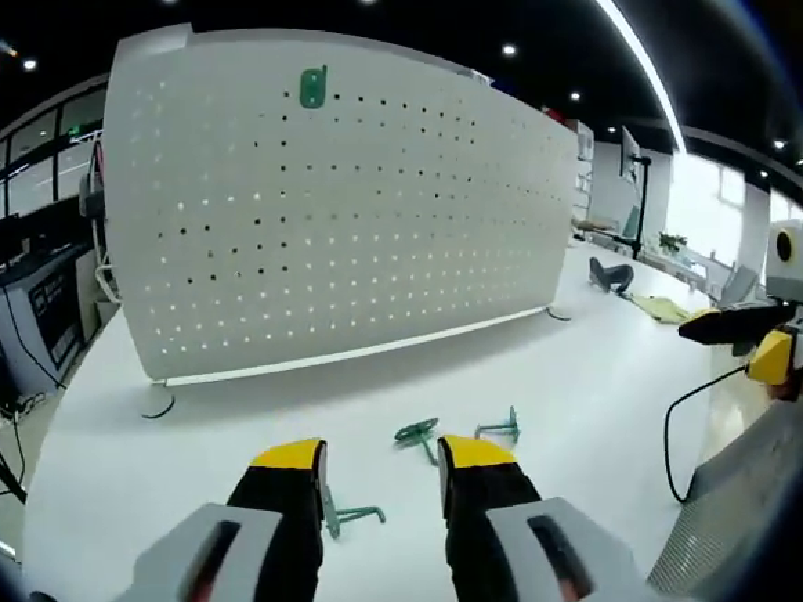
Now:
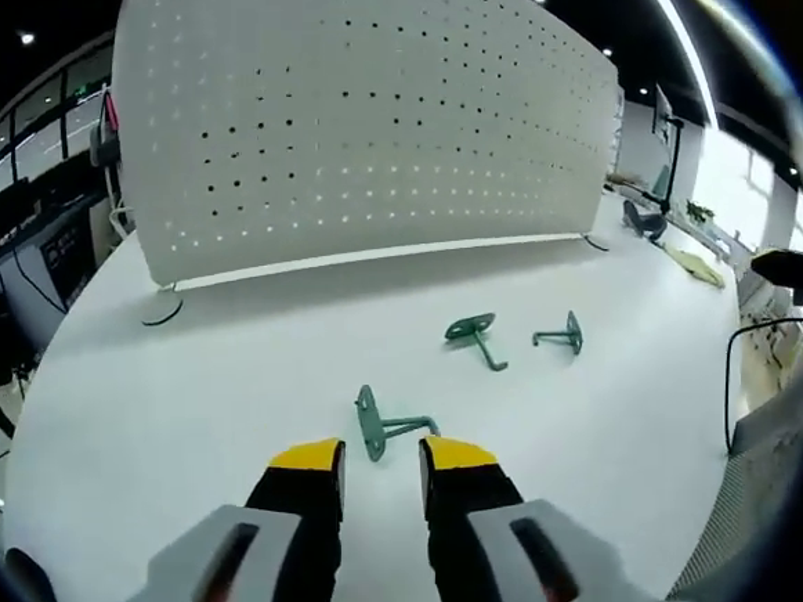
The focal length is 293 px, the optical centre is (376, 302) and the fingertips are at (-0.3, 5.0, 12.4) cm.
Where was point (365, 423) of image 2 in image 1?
[325, 512]
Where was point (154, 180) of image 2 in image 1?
[140, 269]
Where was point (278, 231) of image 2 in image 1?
[257, 335]
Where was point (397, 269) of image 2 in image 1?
[365, 369]
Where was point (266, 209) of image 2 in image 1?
[244, 315]
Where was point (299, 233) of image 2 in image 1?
[276, 336]
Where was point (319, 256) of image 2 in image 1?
[295, 357]
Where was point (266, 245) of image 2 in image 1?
[246, 348]
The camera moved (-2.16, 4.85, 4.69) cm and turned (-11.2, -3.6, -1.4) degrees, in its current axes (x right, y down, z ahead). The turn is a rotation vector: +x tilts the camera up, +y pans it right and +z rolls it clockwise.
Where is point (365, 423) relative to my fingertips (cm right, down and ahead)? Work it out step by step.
In image 1: (325, 512)
Lens distortion: too large to triangulate
Depth by eye ≈ 14.8 cm
Right of the camera ≈ -0.6 cm
Down from the camera ≈ 6.4 cm
Offset = (right, down, depth) - fingertips = (-0.6, 6.4, 14.8) - (-0.3, 5.0, 12.4) = (-0.3, 1.4, 2.4) cm
Between the fingers? no
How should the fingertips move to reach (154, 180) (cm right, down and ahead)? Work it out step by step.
In image 1: (140, 269)
Lens distortion: too large to triangulate
Depth by eye ≈ 19.4 cm
Right of the camera ≈ -20.5 cm
Down from the camera ≈ -11.3 cm
Offset = (right, down, depth) - fingertips = (-20.5, -11.3, 19.4) - (-0.3, 5.0, 12.4) = (-20.2, -16.3, 7.0) cm
Between the fingers? no
